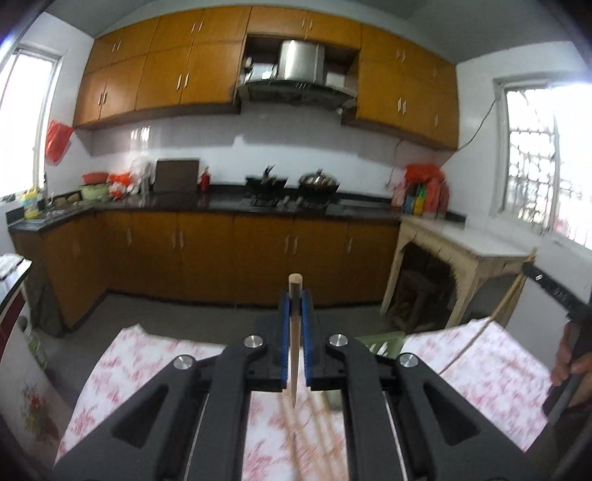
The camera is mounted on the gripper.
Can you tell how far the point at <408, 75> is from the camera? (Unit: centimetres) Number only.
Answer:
137.5
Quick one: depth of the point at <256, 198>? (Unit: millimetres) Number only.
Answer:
1642
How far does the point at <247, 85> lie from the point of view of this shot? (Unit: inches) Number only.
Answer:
49.5
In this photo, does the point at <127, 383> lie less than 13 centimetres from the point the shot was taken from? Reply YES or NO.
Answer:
NO
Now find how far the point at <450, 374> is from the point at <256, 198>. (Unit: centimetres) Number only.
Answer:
156.1
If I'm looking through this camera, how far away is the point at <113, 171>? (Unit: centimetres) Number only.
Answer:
162.0
